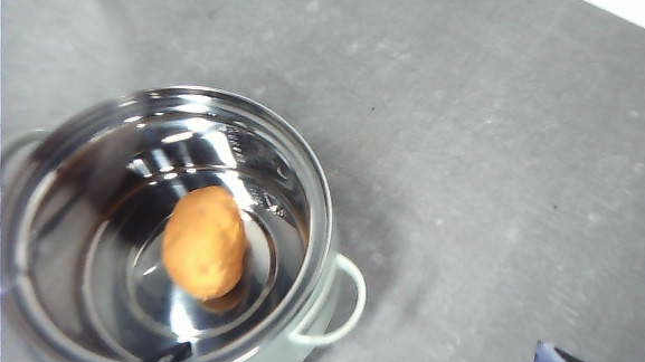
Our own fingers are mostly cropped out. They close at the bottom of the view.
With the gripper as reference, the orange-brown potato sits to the left.
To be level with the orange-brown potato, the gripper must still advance 25.1 cm.
